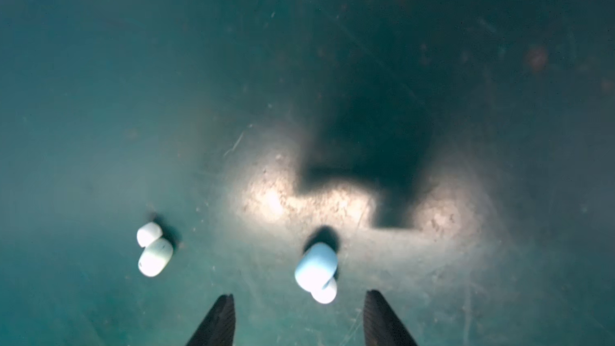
Looking from the camera, where would a wedge on the pale blue earbud located at <316, 274> stop it from drifting sideways into the whitish earbud located at <153, 252>, left or right? Answer in JSON. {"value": "left"}
Moving leftward in the image from the pale blue earbud located at <316, 274>, is the gripper heading away from or toward the whitish earbud located at <153, 252>? Answer in JSON. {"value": "toward"}
